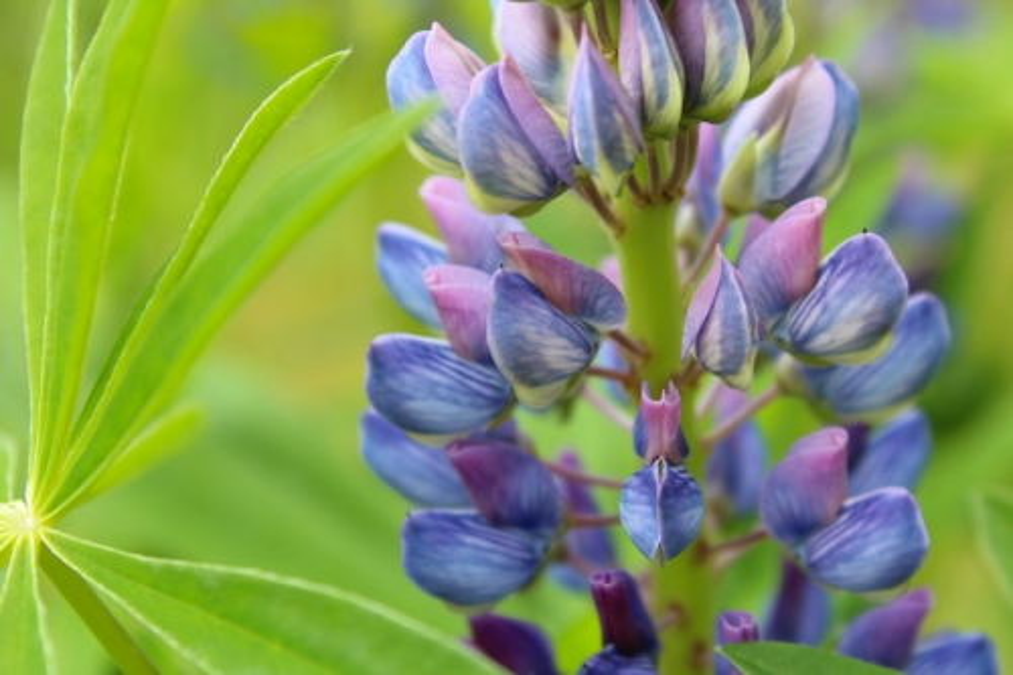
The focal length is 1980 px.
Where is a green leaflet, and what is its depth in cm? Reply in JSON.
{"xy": [227, 288], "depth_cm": 17.6}
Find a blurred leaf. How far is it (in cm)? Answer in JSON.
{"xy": [181, 264], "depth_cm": 17.9}
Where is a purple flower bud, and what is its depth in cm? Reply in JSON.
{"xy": [602, 120], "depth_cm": 18.4}
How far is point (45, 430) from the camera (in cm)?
18.5
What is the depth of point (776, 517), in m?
0.209
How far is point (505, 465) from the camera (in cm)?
20.7
